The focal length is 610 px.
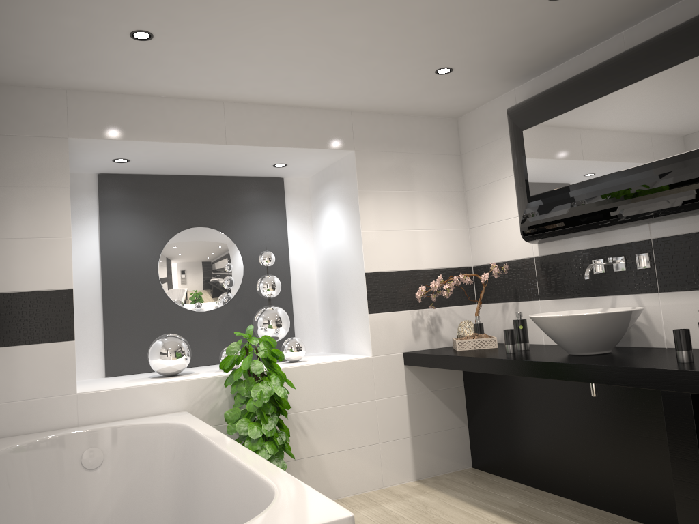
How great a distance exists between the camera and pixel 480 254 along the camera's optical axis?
4.37 metres

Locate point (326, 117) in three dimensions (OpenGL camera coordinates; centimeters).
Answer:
(-15, 85, -409)

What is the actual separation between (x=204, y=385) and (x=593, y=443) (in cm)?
219

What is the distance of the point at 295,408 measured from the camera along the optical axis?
3728 millimetres

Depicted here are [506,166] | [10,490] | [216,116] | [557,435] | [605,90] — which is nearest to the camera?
[10,490]

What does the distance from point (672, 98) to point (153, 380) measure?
312 cm

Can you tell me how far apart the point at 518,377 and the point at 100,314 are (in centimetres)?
278

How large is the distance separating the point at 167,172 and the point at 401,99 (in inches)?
68.7

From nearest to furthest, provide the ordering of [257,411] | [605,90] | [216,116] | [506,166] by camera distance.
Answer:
[605,90], [257,411], [216,116], [506,166]

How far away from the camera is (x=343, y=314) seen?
4379 millimetres

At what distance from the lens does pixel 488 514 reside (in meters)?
3.30

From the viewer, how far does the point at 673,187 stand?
9.03 feet

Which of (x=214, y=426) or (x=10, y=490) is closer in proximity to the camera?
(x=10, y=490)

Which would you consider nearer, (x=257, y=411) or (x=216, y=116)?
(x=257, y=411)

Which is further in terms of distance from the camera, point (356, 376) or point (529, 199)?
point (356, 376)

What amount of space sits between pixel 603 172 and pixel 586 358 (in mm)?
936

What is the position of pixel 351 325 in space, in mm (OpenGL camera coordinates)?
(12, -591, -4271)

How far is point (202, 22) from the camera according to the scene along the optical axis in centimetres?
276

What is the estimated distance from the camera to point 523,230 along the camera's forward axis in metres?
3.68

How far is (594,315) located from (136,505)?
8.01ft

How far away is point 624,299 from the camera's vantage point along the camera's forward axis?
3.28 meters

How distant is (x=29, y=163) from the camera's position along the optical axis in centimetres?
326

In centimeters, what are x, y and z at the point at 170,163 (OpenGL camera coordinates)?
(-121, 53, -409)
